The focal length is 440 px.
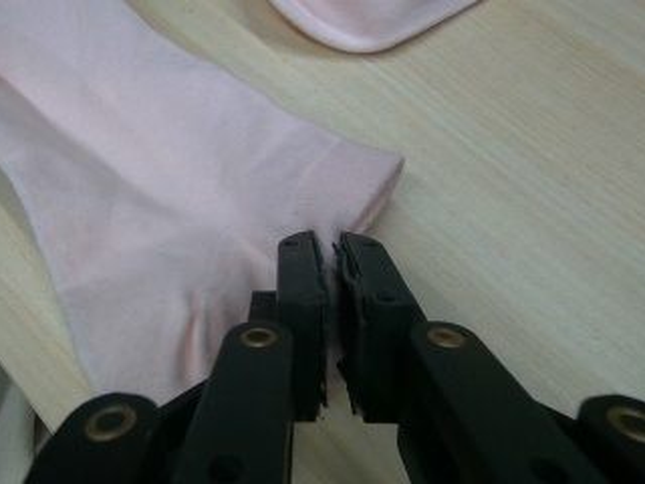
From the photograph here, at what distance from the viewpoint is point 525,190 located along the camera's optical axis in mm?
127

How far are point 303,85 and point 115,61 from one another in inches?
2.21

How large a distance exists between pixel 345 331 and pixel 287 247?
0.072ft

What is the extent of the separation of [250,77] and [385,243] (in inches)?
2.69

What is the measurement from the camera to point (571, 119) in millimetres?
133

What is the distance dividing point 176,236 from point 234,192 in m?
0.02

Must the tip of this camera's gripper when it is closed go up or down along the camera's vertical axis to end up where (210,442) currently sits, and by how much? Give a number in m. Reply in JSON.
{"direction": "down", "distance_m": 0.017}

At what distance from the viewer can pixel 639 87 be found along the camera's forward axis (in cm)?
13.6

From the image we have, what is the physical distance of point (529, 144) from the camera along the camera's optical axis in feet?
0.43

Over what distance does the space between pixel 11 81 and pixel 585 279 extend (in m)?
0.17

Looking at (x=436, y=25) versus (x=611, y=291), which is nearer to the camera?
(x=611, y=291)

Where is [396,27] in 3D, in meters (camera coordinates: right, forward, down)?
(0.023, 0.141, -0.069)

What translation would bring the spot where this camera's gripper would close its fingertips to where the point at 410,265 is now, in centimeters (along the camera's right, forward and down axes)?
(2.3, 0.9, 0.0)

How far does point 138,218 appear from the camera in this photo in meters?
0.11

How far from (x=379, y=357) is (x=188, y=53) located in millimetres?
101

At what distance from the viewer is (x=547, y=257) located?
122 mm

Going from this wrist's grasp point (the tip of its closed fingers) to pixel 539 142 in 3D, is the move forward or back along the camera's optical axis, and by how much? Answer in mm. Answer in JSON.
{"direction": "forward", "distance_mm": 19}

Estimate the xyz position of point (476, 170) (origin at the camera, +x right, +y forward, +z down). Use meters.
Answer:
(0.044, 0.129, -0.021)

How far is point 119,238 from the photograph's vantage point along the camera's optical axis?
10.4 centimetres

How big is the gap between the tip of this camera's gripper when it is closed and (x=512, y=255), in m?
0.05

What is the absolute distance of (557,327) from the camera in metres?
0.12

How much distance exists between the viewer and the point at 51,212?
104 mm

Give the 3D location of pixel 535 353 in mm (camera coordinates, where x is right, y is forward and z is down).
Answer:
(54, 116, 29)

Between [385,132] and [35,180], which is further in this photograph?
[385,132]
